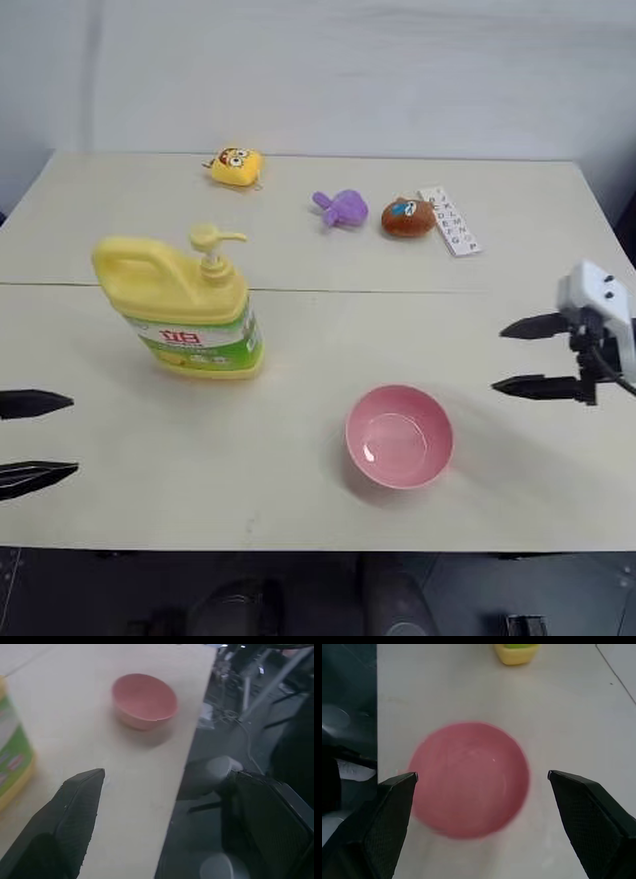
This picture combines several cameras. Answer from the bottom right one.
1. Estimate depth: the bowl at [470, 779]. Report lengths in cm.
24.1
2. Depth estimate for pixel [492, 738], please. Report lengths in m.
0.241
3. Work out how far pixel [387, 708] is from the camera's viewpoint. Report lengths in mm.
296
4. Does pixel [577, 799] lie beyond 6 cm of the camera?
yes
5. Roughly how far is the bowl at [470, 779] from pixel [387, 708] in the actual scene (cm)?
17.5
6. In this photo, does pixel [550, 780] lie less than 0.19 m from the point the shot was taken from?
yes
